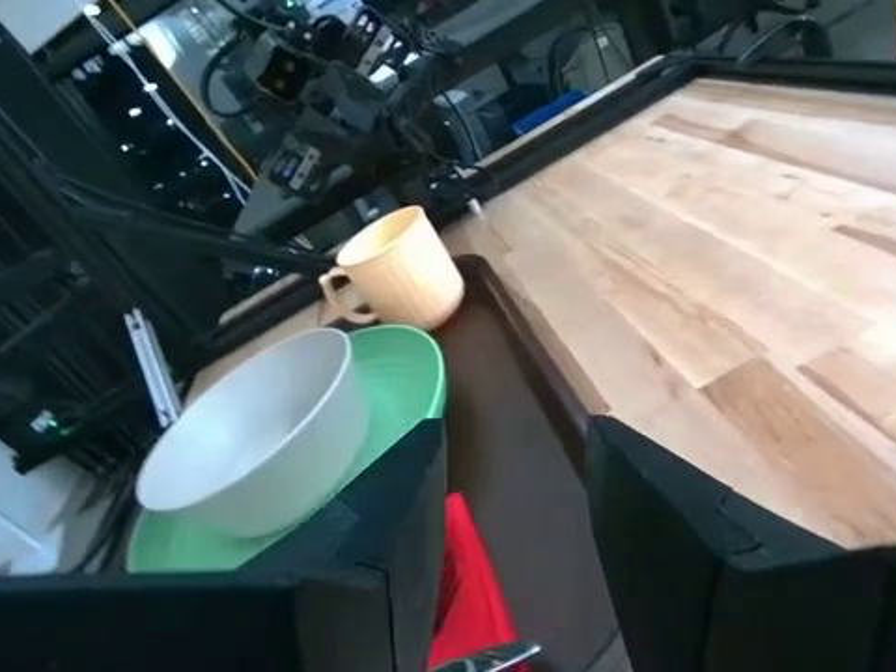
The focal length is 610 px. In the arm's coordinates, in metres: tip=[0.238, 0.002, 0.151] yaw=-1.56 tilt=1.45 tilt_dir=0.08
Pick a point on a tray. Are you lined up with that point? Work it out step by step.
Tray: pixel (512, 404)
Where the gripper would land if lowered vertically: below the picture
Gap right in the picture ≈ -0.057 m
Gap up in the picture ≈ 0.236 m
Picture right, in the arm's axes = (cos(yaw), sin(yaw)) = (cos(-1.56), sin(-1.56)) = (0.011, -1.000)
Picture up, in the arm's axes = (-sin(yaw), cos(yaw)) = (1.000, 0.011)
Move = gap right · picture right + gap up · picture up = -0.057 · (0.011, -1.000) + 0.236 · (1.000, 0.011) = (0.235, 0.060) m
Goal = tip + move = (0.238, 0.002) + (0.235, 0.060) = (0.473, 0.062) m
Distance to move = √(0.235² + 0.060²) = 0.243 m
Lined up (within 0.02 m)? 0.243 ≥ 0.02, so no
